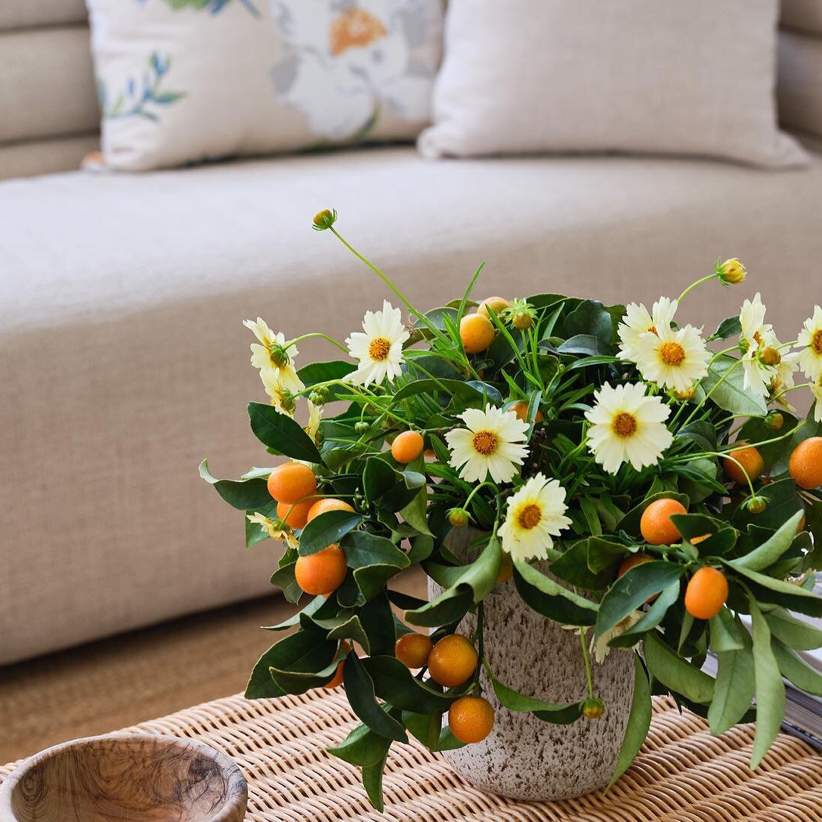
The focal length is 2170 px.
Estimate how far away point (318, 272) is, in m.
2.12
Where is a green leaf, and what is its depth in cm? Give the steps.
Location: (765, 689)
Endpoints: (754, 604), (758, 764)
Apparent size = √((758 − 754)² + (764 − 604)²) = 160 px
True size ≈ 9.0 cm
Distance from the camera = focal length × true size / apparent size = 2170 × 9.0 / 160 = 122.1 cm
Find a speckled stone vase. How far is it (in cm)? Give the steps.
Location: (546, 678)
Endpoints: (511, 582), (557, 798)
Apparent size = √((557 − 511)² + (798 − 582)²) = 221 px
True size ≈ 13.8 cm
Distance from the camera = focal length × true size / apparent size = 2170 × 13.8 / 221 = 135.5 cm
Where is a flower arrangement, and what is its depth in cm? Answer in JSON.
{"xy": [548, 504], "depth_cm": 123.4}
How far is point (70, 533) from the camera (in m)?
2.02
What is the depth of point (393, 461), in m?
1.31
